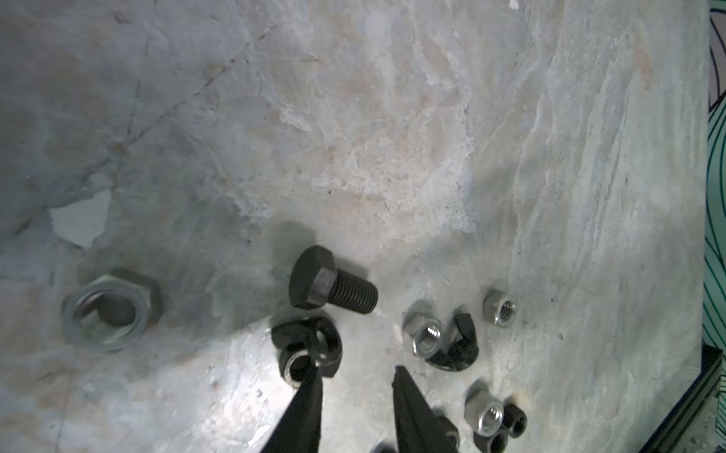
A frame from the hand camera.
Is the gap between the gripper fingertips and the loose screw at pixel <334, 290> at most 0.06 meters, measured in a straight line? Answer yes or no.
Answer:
Yes
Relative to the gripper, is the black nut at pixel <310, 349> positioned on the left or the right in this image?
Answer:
Left
